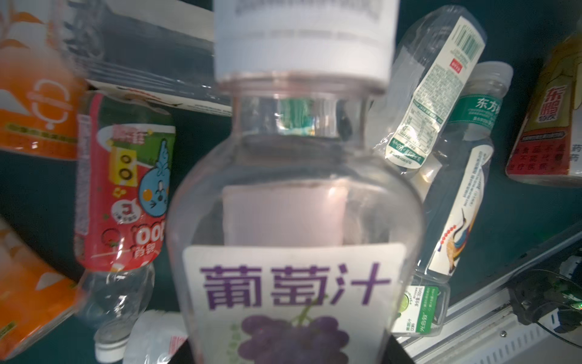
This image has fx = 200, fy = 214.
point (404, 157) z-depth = 0.188 metres.
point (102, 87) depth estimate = 0.143 metres.
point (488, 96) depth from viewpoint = 0.197 metres.
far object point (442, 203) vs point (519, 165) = Point (519, 165).
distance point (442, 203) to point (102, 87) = 0.291 metres.
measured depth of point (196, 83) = 0.145 metres.
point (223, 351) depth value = 0.056 metres.
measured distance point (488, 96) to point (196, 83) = 0.265 metres.
